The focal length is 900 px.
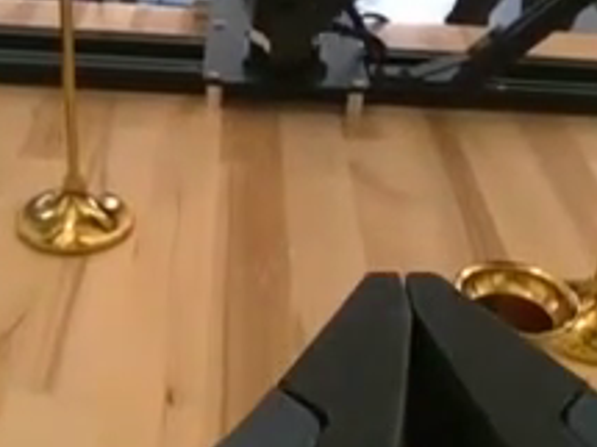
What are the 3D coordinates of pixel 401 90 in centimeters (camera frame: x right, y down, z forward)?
(8.5, -11.1, 73.7)

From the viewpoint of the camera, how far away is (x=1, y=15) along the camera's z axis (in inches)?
32.84

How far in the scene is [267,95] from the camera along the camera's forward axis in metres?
0.72

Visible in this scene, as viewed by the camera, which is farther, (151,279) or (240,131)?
(240,131)

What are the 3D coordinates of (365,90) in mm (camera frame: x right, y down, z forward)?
(54, -108, 718)

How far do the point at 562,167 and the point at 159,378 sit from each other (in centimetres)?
36.3

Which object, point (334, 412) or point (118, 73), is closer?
point (334, 412)

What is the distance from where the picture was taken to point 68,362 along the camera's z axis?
1.492ft

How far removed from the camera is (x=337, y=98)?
2.378 ft

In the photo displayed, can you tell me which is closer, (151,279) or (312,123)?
(151,279)

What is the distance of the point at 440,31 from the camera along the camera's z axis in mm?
841

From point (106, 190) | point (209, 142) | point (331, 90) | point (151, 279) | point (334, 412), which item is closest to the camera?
point (334, 412)

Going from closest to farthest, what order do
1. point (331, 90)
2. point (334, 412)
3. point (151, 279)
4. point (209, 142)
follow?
point (334, 412), point (151, 279), point (209, 142), point (331, 90)

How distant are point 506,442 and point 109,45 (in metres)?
0.73

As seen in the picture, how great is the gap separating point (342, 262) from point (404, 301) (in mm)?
449

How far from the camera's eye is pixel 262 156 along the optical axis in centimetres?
65.0

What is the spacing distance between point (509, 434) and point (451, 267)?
485mm

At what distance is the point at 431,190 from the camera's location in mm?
624

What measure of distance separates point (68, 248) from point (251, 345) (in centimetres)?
13.3

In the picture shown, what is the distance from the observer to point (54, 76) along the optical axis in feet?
2.35

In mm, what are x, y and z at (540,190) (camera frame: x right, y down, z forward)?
(172, -24, 635)

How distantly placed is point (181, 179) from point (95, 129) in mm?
94

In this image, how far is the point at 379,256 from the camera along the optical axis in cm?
55.3
